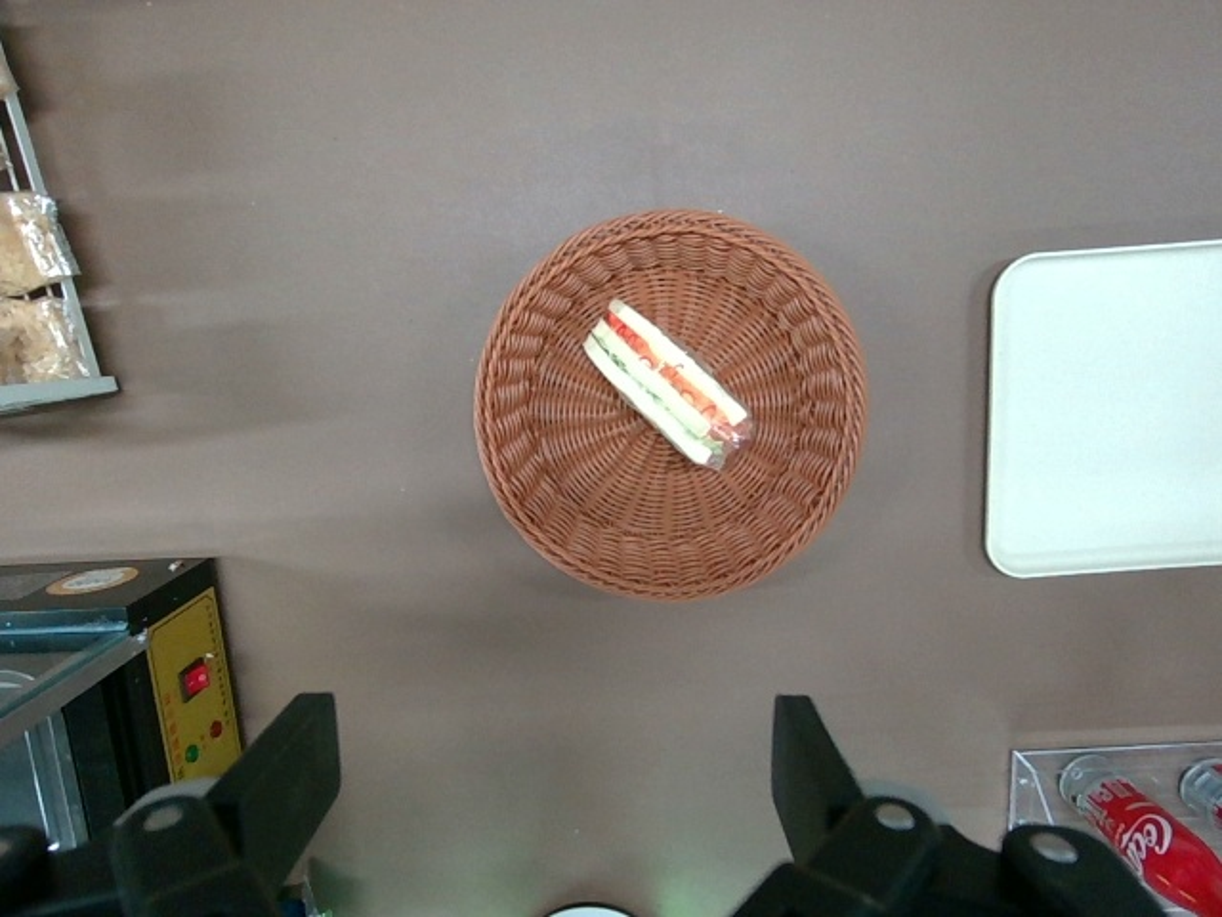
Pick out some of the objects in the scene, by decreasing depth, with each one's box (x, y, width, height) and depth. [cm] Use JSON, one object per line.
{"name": "brown wicker basket", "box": [475, 210, 392, 390], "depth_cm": 60.6}
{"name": "white tray", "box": [985, 241, 237, 336], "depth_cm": 60.2}
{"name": "red soda bottle", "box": [1060, 755, 162, 162], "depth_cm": 57.3}
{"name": "packaged bread", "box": [0, 298, 90, 86], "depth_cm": 55.6}
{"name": "packaged bread", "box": [584, 300, 168, 170], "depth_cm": 51.4}

